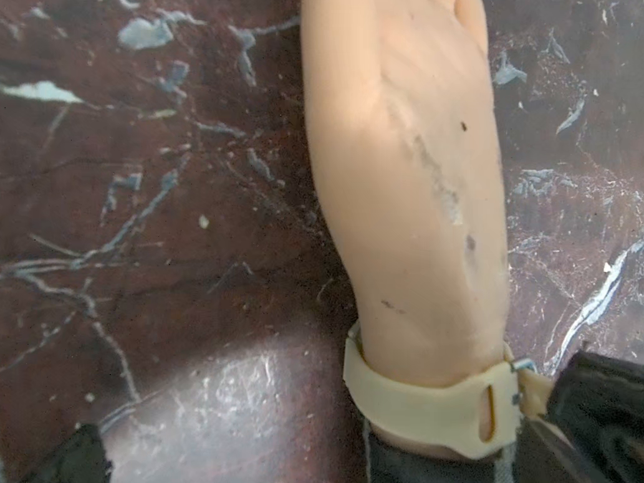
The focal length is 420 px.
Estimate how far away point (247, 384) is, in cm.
12.8
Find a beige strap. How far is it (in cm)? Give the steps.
Position in the image: (424, 416)
Endpoints: (345, 381), (518, 406)
Span in pixels = sqrt((518 - 345)^2 + (406 - 381)^2) = 175 px
Physical span ≈ 4.8 cm
Distance from the camera = focal length * physical span / span in pixels = 420 * 4.8 / 175 = 11.5 cm
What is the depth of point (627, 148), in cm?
26.4
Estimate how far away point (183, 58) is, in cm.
11.2
